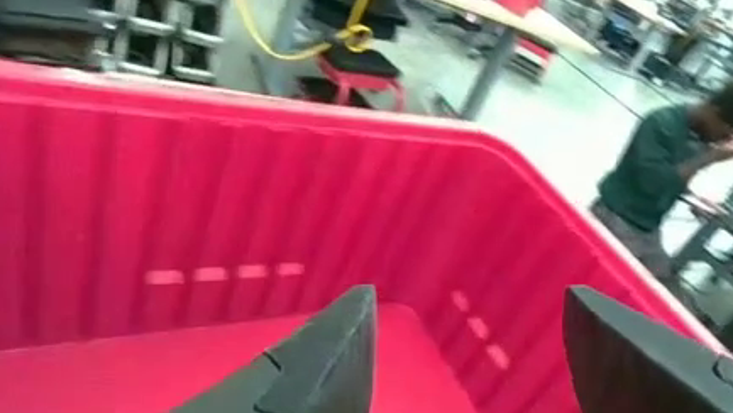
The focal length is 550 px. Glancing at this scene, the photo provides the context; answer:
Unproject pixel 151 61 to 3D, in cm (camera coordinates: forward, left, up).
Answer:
(216.5, 81.0, 55.0)

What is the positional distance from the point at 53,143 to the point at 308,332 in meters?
0.270

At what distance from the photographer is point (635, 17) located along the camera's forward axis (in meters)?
5.250

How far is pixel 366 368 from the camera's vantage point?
9.3 cm

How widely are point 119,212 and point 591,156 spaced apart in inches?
138.26

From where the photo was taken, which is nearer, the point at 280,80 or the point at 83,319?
the point at 83,319

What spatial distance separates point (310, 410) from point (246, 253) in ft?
1.169

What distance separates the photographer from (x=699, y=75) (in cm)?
518.0

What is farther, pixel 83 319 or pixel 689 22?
pixel 689 22

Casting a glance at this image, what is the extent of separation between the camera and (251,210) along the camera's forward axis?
0.386m

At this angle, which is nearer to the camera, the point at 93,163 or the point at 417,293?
the point at 93,163

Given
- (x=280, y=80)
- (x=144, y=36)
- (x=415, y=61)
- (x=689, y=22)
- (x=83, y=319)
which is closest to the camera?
(x=83, y=319)

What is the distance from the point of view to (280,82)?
2620 mm

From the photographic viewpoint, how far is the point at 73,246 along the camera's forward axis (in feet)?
1.128

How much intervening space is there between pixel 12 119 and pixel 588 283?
358 millimetres

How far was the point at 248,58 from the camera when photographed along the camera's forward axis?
271.8cm

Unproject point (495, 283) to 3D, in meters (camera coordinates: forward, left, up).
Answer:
(0.455, -0.109, -0.065)

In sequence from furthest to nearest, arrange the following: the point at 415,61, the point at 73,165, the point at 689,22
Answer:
the point at 689,22, the point at 415,61, the point at 73,165

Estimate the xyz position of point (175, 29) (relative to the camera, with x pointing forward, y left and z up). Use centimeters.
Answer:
(209.4, 69.9, 65.2)

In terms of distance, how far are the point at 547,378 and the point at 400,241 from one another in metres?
0.165

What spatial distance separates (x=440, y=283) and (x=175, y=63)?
6.526 ft

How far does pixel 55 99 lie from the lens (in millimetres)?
289

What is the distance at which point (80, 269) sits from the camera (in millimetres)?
356
